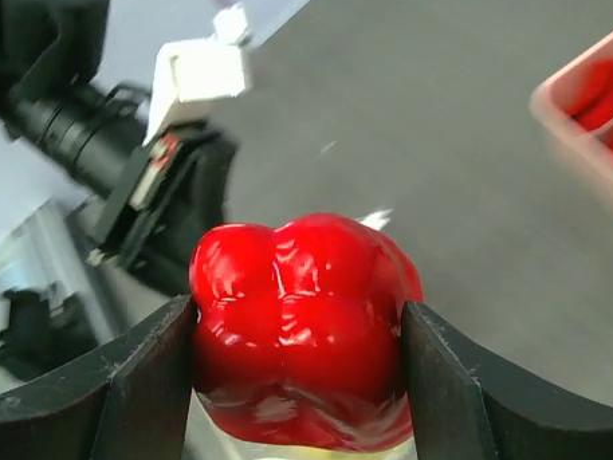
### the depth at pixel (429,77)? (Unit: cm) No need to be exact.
Roughly 63 cm from the viewpoint.

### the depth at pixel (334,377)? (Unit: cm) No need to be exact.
Roughly 12 cm from the viewpoint.

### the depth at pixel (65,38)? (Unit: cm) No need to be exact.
Roughly 28 cm from the viewpoint.

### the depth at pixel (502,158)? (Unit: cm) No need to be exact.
Roughly 55 cm from the viewpoint.

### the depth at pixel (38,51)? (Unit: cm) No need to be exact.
Roughly 28 cm from the viewpoint.

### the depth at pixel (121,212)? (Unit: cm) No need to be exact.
Roughly 31 cm from the viewpoint.

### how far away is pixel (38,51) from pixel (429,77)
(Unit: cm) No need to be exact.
Roughly 46 cm.

